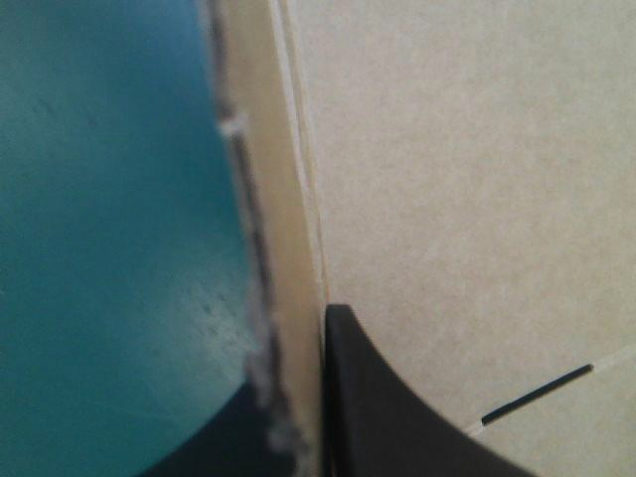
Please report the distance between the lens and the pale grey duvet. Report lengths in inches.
I can't spot any pale grey duvet.
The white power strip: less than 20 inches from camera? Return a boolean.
There isn't a white power strip in this view.
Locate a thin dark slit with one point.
(x=537, y=395)
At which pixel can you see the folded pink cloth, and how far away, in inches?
I don't see a folded pink cloth.
